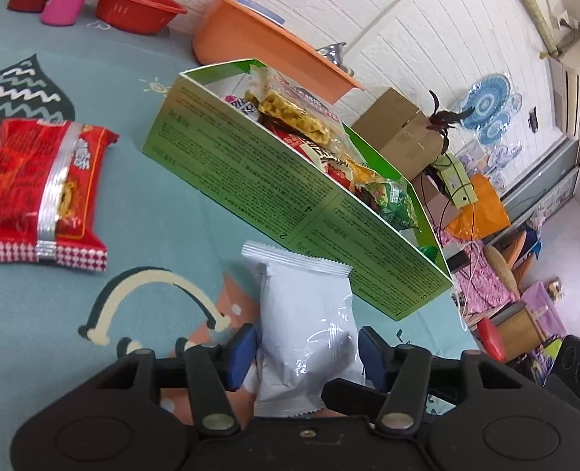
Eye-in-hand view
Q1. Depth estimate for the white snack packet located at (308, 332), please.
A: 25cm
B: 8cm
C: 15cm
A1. C

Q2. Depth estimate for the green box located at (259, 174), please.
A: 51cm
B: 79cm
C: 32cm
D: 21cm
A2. D

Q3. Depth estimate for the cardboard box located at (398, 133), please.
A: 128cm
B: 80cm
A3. B

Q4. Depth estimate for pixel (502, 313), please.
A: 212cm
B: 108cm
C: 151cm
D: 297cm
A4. A

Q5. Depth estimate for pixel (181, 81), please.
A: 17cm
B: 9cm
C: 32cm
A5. A

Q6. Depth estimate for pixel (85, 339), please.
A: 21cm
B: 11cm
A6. B

